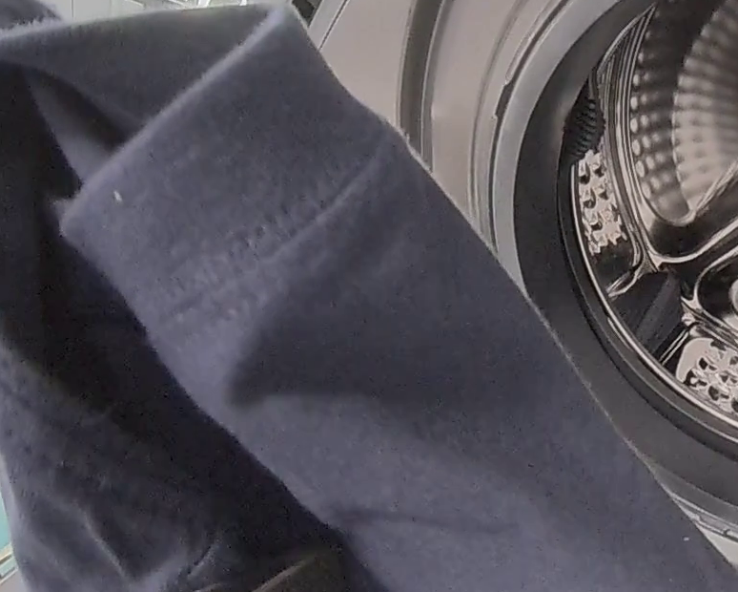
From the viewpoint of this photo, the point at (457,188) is 298 millimeters away.
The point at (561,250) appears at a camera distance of 302 millimeters.
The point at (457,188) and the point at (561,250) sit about 79 millimeters from each other.
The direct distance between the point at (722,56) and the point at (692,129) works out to 82 millimeters.
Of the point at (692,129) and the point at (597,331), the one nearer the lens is the point at (597,331).
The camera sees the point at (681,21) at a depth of 380 millimeters.
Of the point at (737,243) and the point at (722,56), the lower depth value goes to the point at (722,56).
